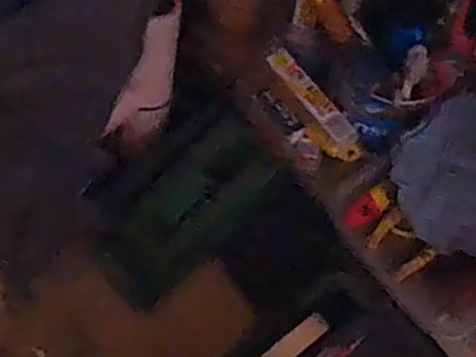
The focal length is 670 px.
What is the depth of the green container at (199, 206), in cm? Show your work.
Edge pixels: (118, 289), (273, 161)
Physical span ≈ 19.3 cm
Span in pixels = √((273 − 118)² + (289 − 161)²) = 201 px
Depth = focal length × physical span / span in pixels = 670 × 19.3 / 201 = 64.3 cm
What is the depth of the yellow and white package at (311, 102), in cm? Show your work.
Edge pixels: (266, 58), (356, 159)
Physical span ≈ 11.6 cm
Span in pixels = √((356 − 266)² + (159 − 58)²) = 135 px
Depth = focal length × physical span / span in pixels = 670 × 11.6 / 135 = 57.6 cm
